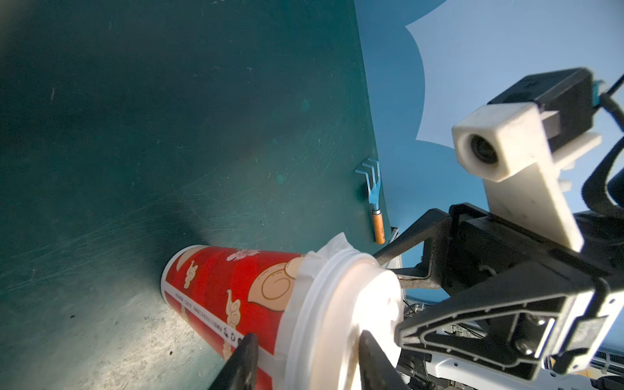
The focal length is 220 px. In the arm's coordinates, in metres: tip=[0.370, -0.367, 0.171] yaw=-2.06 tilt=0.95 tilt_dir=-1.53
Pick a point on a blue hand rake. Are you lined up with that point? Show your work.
Blue hand rake: at (371, 189)
Spot straight below the gripper: (308, 334)
Gap right in the image ≈ 0.396 m
Gap up in the image ≈ 0.074 m
Image right, in the arm's axes = (cos(yaw), sin(yaw)) = (cos(-2.06), sin(-2.06)) = (-0.470, -0.883)
Image up, in the arm's axes = (-sin(yaw), cos(yaw)) = (0.883, -0.470)
Move = gap right * image right + gap up * image up = 0.396 * (-0.470, -0.883) + 0.074 * (0.883, -0.470) = (-0.121, -0.384) m
New position = tip + move = (0.370, -0.367) + (-0.121, -0.384) = (0.249, -0.751) m
Length of the move = sqrt((-0.121)^2 + (-0.384)^2) = 0.403 m
Lined up (within 0.02 m)? 0.403 >= 0.02, so no
